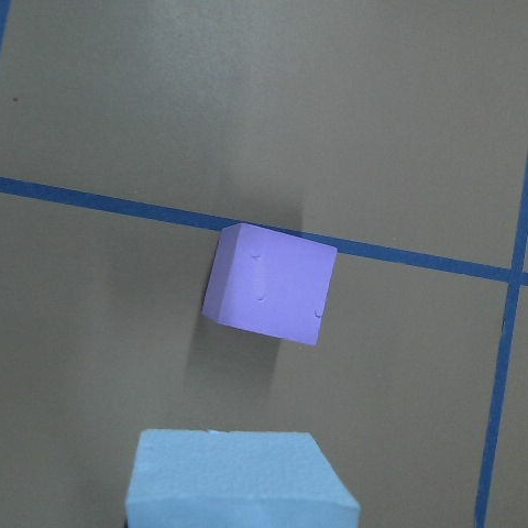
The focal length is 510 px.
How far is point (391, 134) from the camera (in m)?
0.375
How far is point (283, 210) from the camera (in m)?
0.361
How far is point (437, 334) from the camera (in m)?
0.378
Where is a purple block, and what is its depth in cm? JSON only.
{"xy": [270, 283], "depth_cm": 29.6}
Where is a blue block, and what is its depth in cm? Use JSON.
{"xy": [240, 482], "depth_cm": 13.2}
